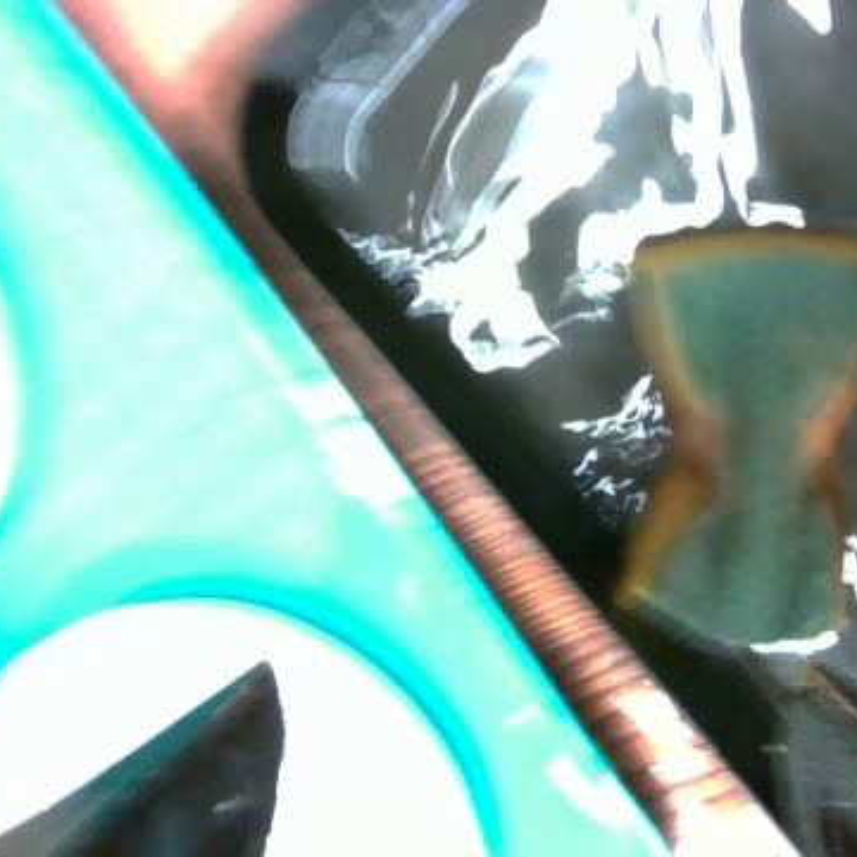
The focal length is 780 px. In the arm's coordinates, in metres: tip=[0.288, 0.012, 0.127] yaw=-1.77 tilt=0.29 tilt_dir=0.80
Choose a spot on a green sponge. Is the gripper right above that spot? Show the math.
Green sponge: at (755, 453)
Spot straight below the gripper: (644, 439)
Gap right in the picture ≈ 0.029 m
Gap up in the picture ≈ 0.000 m
Picture right, in the arm's axes = (cos(yaw), sin(yaw)) = (cos(-1.77), sin(-1.77)) = (-0.198, -0.980)
Picture up, in the arm's axes = (-sin(yaw), cos(yaw)) = (0.980, -0.198)
Move = gap right × picture right + gap up × picture up = 0.029 × (-0.198, -0.980) + 0.000 × (0.980, -0.198) = (-0.006, -0.028) m
Target = tip + move = (0.288, 0.012) + (-0.006, -0.028) = (0.282, -0.016) m
Distance to move = √((-0.006)² + (-0.028)²) = 0.029 m
Lined up (within 0.02 m)? 0.029 ≥ 0.02, so no
